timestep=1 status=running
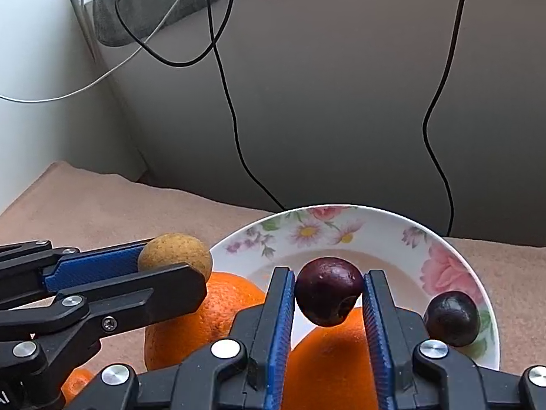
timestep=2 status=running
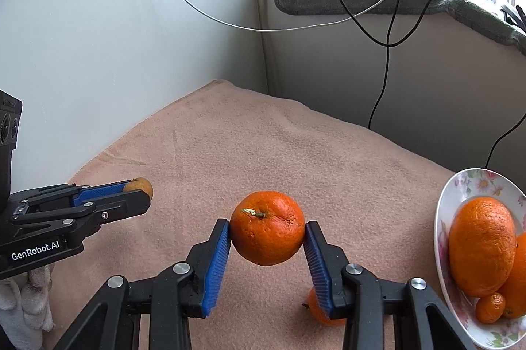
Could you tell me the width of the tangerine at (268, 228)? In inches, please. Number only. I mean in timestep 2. 1.5
